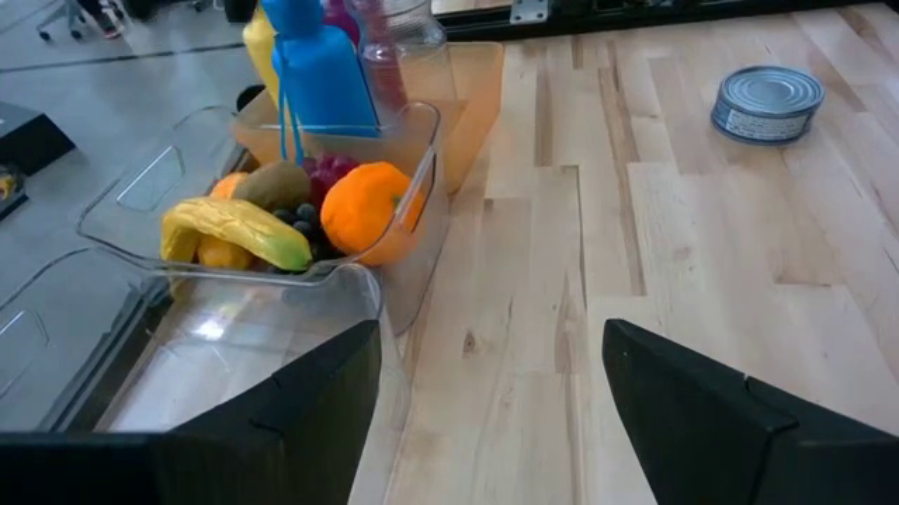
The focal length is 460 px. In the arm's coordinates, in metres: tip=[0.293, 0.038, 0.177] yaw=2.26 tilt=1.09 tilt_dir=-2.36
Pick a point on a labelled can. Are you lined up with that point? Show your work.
Labelled can: pixel (769, 100)
Spot straight below the gripper: below the picture
Gap right in the picture ≈ 0.249 m
Gap up in the picture ≈ 0.315 m
Picture right, in the arm's axes = (cos(yaw), sin(yaw)) = (cos(2.26), sin(2.26)) = (-0.636, 0.772)
Picture up, in the arm's axes = (-sin(yaw), cos(yaw)) = (-0.772, -0.636)
Move = gap right * picture right + gap up * picture up = 0.249 * (-0.636, 0.772) + 0.315 * (-0.772, -0.636) = (-0.402, -0.008) m
Goal = tip + move = (0.293, 0.038) + (-0.402, -0.008) = (-0.109, 0.030) m
Distance to move = sqrt((-0.402)^2 + (-0.008)^2) = 0.402 m
Lined up (within 0.02 m)? 0.402 >= 0.02, so no
